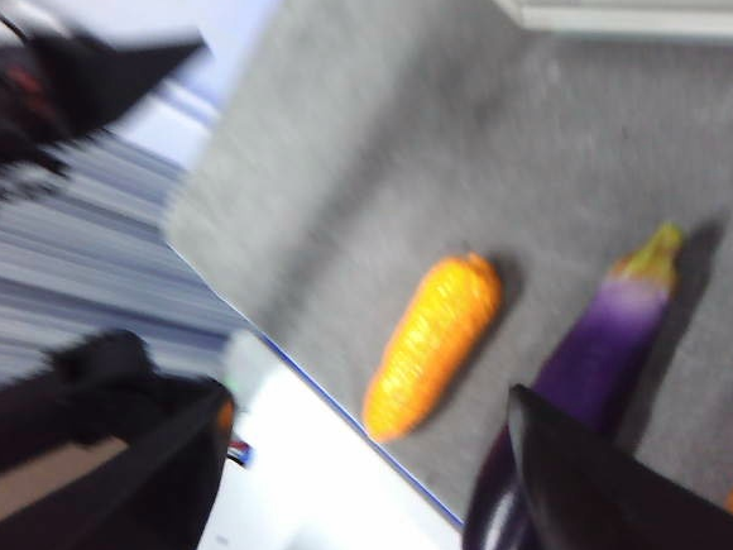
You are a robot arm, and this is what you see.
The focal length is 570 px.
Question: Work out whether the corn cob at pixel (435,342) or the eggplant at pixel (593,353) is the more distant one.
Answer: The corn cob.

Question: Work out whether point (322,139) or point (164,415) is the more distant one.
Answer: Point (322,139).

Question: Work out whether point (190,540) or point (278,371) is the more distant one.
Answer: Point (278,371).

Question: Work out whether point (391,63) or point (674,224) is the more distant one.
Answer: Point (391,63).

Question: Calculate the distance from the eggplant at pixel (593,353) to the corn cob at pixel (435,342). Answer in cm.
Answer: Approx. 9.9 cm.

Question: what's the real distance point (278,371) to point (643,435)
Answer in cm.
Answer: Approx. 30.9 cm.

Question: What depth would a depth sensor at the camera report for point (643,435)? Answer in cm.
Answer: Approx. 28.8 cm.

